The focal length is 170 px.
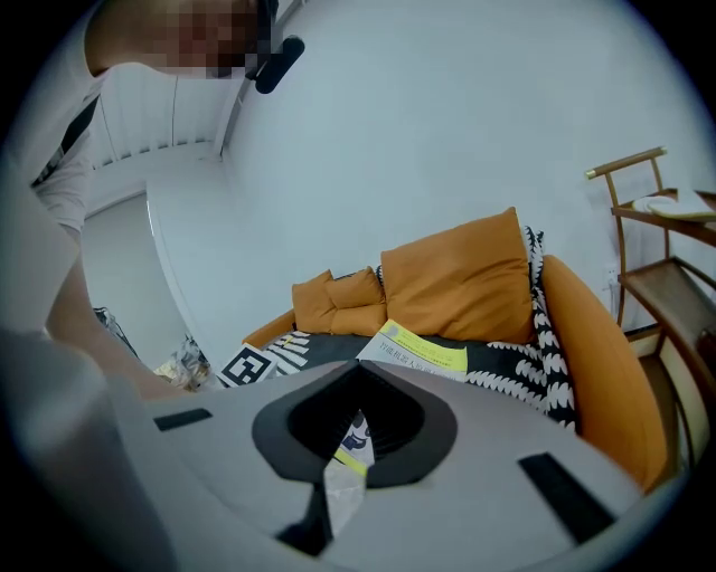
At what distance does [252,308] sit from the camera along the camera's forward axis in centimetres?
183.9

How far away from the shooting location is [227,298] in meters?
1.607

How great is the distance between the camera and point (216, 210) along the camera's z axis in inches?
61.08

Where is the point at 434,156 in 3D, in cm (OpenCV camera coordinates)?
(33.9, -56.2, 64.5)

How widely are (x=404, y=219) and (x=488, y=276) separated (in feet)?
1.587

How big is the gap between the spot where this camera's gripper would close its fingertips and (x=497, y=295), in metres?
0.519

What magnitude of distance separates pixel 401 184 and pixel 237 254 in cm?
193.0

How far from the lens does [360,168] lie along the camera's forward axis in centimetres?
89.6

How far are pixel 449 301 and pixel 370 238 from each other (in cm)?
57.4

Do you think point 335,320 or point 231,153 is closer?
point 335,320

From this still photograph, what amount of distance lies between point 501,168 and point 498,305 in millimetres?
555

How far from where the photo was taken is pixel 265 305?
6.317 ft

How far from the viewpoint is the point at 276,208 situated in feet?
4.727

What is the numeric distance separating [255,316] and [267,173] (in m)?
1.650

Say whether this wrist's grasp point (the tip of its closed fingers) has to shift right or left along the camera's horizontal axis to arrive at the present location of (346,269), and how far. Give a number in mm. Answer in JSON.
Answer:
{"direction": "left", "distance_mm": 89}

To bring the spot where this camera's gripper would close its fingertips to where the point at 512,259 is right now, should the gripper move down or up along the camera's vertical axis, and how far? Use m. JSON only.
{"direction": "up", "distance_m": 0.113}

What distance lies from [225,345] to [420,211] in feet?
7.184

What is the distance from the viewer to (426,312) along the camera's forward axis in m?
0.553

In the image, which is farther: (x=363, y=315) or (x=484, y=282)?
(x=363, y=315)

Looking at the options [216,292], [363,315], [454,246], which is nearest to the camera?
[454,246]

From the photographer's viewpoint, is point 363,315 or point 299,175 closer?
point 363,315

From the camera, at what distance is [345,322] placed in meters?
0.862

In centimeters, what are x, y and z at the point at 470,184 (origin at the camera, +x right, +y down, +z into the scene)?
(45.9, -39.5, 58.5)

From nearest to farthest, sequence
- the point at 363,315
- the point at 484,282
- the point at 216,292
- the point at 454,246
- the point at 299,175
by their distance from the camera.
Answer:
the point at 484,282 < the point at 454,246 < the point at 363,315 < the point at 299,175 < the point at 216,292

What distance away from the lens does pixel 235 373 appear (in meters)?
0.176

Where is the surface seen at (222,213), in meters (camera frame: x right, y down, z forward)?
(-1.654, -0.772, 1.609)

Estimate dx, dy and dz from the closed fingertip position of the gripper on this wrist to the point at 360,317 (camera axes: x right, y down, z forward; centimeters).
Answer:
(0.6, 13.6, 69.8)
